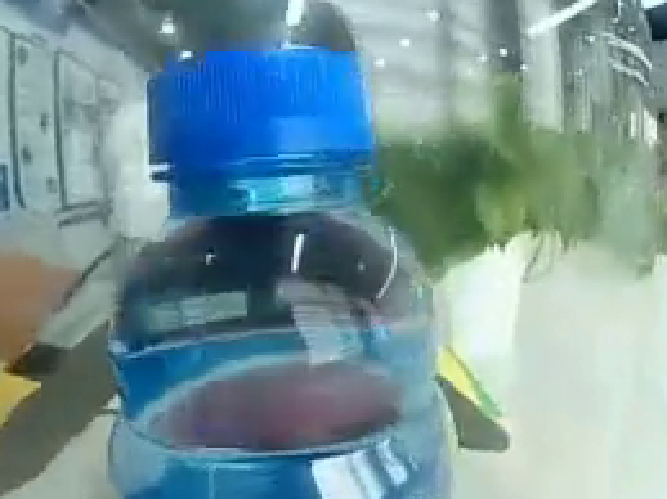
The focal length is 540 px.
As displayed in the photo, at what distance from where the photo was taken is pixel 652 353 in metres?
0.520

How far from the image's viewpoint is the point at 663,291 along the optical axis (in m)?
0.763

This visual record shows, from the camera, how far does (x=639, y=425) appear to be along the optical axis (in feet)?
1.233

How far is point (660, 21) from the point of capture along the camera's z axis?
384.4cm

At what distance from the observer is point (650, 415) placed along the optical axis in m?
0.389
